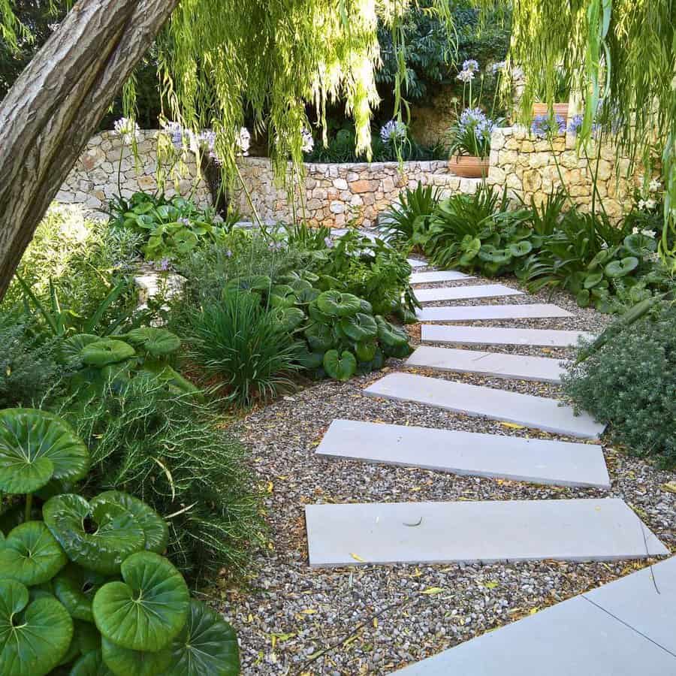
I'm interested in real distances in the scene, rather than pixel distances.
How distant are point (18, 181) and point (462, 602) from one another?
160cm

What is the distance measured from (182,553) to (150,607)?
492 millimetres

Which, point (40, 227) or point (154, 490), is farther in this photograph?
point (40, 227)

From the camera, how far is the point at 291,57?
2.48 metres

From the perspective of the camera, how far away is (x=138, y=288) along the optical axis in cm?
451

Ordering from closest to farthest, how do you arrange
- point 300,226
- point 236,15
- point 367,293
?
point 236,15
point 367,293
point 300,226

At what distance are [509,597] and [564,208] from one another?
528 cm

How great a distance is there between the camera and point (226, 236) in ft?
17.1

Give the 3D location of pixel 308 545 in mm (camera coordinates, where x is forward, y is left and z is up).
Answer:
(2094, 92, -643)

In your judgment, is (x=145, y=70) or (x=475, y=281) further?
(x=145, y=70)

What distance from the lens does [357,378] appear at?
3.69 metres

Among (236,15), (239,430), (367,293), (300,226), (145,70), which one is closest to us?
(236,15)

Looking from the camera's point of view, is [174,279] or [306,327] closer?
[306,327]

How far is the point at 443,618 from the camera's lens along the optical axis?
5.81 feet

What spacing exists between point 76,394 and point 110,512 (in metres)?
0.74

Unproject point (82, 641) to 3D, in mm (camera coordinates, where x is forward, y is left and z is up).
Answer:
(1382, 521, -621)

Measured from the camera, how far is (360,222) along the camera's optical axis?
9.46m

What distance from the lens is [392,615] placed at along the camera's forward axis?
179cm

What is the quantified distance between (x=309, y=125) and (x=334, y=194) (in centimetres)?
681

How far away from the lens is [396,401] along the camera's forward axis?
3.32 metres

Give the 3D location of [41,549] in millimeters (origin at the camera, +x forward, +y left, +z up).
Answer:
(1378, 604, -431)

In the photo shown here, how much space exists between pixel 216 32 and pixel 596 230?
13.4 ft

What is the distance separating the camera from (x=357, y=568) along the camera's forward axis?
1.99 meters
